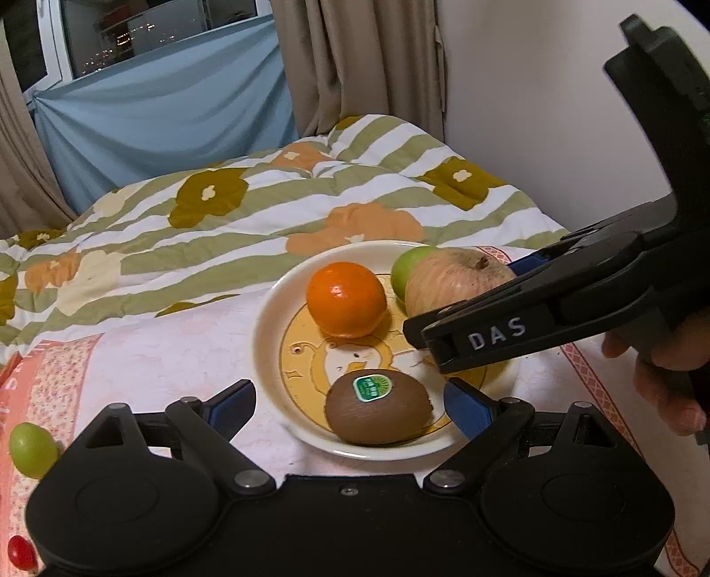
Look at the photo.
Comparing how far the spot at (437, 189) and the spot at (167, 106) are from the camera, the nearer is the spot at (437, 189).
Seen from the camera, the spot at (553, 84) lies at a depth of 24.9 in.
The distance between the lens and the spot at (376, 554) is 1.7 in.
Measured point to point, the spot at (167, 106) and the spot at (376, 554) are 60.4 in apart.
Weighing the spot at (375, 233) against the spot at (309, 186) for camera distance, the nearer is the spot at (375, 233).
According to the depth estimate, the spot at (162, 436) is 3.5 in from the camera.
